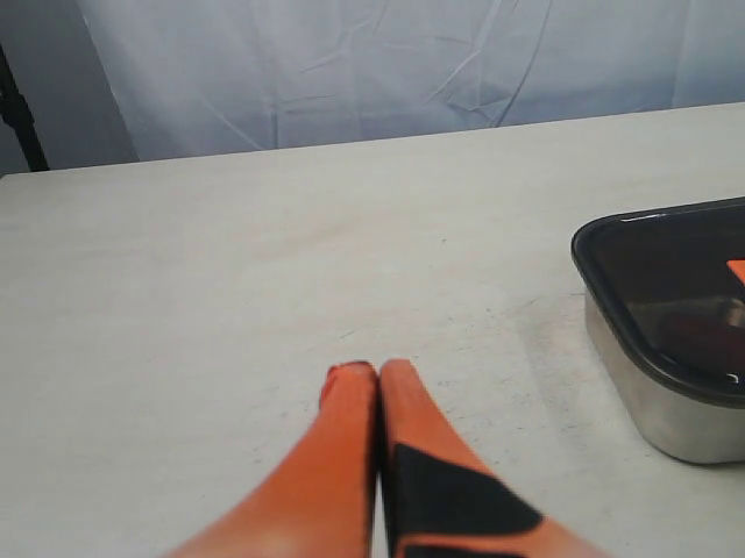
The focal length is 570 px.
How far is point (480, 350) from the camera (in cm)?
37.9
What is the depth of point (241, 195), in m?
0.600
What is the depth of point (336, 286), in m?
0.451
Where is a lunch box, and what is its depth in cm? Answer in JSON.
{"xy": [652, 395], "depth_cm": 29.4}
